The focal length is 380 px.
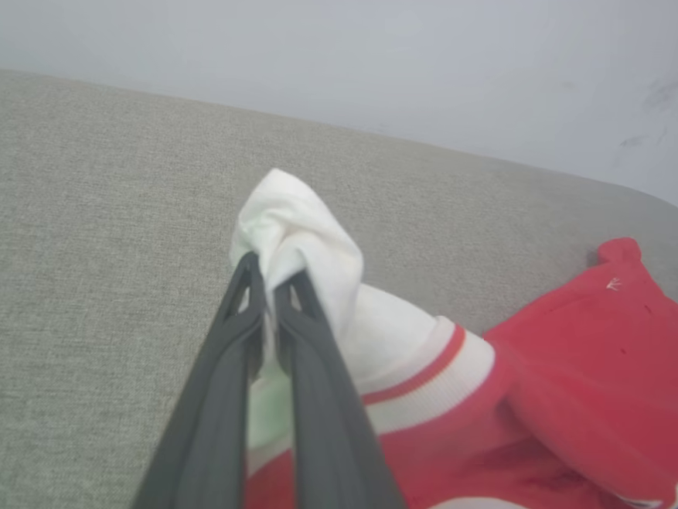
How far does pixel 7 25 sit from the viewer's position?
399 millimetres

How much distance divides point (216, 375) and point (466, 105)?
64.8 cm

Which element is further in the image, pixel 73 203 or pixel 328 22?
pixel 328 22

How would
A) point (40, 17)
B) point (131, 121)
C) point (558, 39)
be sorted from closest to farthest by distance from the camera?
point (131, 121), point (40, 17), point (558, 39)

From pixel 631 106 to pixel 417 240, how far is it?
2.064 ft

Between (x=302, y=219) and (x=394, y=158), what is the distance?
322mm

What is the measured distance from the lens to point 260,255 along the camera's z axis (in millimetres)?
91

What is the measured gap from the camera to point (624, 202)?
0.493 m

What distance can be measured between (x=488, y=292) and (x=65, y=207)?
0.278m

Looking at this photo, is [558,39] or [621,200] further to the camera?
[558,39]

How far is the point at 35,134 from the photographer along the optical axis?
24.4 centimetres

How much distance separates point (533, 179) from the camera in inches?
18.06

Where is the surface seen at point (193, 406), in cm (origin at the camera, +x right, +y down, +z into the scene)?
(-2.4, 2.5, 6.1)

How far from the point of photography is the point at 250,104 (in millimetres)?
539

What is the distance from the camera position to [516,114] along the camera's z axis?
649 mm

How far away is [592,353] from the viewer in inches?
10.70

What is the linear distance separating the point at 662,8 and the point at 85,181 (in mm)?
782

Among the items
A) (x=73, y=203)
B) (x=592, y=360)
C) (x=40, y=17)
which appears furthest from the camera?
(x=40, y=17)

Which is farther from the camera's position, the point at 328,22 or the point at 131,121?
the point at 328,22

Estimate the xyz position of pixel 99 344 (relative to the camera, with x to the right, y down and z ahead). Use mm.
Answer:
(-109, 42, 160)

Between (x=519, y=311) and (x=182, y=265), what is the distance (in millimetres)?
219

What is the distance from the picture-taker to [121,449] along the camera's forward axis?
0.139 metres

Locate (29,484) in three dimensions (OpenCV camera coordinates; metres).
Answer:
(-0.109, 0.083, 0.120)
